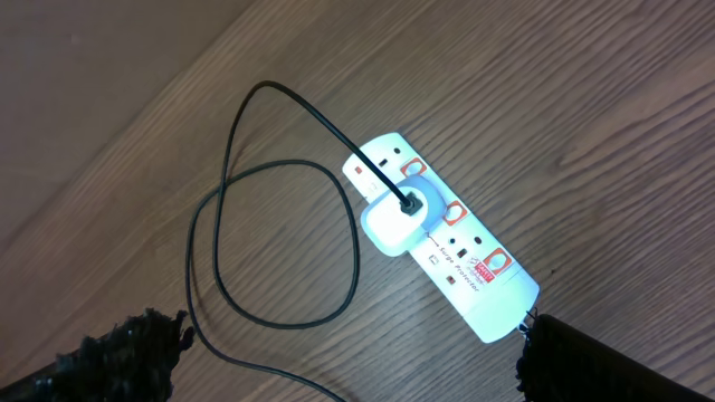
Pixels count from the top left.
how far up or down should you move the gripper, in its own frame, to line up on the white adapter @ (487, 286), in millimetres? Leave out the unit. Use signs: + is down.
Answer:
118
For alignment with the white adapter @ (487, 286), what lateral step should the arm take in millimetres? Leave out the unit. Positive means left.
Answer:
-109
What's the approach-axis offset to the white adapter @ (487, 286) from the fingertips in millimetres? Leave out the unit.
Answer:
171
